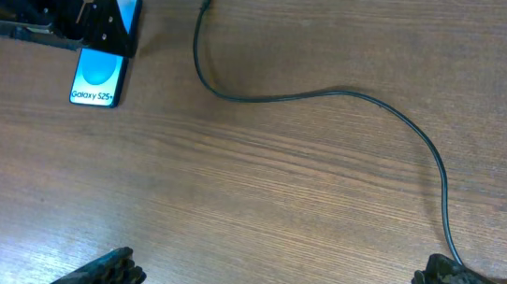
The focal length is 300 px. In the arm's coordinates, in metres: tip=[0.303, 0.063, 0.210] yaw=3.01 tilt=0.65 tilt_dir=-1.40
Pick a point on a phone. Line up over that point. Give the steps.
Phone: pixel (100, 74)
Spot straight below the gripper: (330, 230)
Offset right in the picture: about -0.294 m
Offset up in the picture: about 0.196 m
Picture right, in the arm's axes = (cos(yaw), sin(yaw)) = (cos(3.01), sin(3.01)) = (-0.991, 0.131)
Picture up, in the arm's axes = (-sin(yaw), cos(yaw)) = (-0.131, -0.991)
Move = offset right * picture right + offset up * picture up = -0.294 * (-0.991, 0.131) + 0.196 * (-0.131, -0.991) = (0.266, -0.233) m
New position = tip + move = (0.303, 0.063) + (0.266, -0.233) = (0.569, -0.170) m
Distance to move = sqrt(0.266^2 + (-0.233)^2) = 0.354 m
Lined up to begin with (within 0.02 m)? 0.354 >= 0.02, so no
